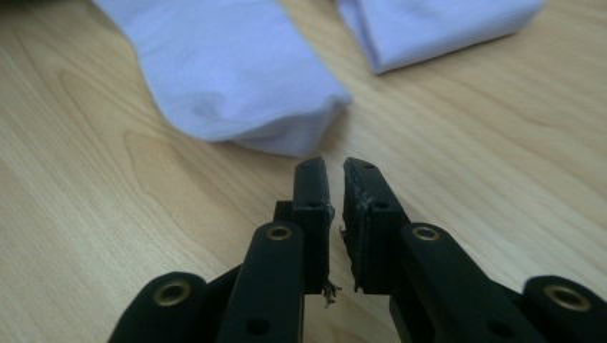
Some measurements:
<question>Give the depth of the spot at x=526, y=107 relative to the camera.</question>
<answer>14.5 centimetres</answer>
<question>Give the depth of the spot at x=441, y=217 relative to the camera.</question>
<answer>12.6 centimetres</answer>
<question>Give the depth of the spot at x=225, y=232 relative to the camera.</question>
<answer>12.7 centimetres</answer>
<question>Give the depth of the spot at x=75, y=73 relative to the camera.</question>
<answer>16.3 centimetres</answer>
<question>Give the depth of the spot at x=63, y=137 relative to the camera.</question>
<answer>14.8 centimetres</answer>
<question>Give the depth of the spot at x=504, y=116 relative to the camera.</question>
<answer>14.4 centimetres</answer>
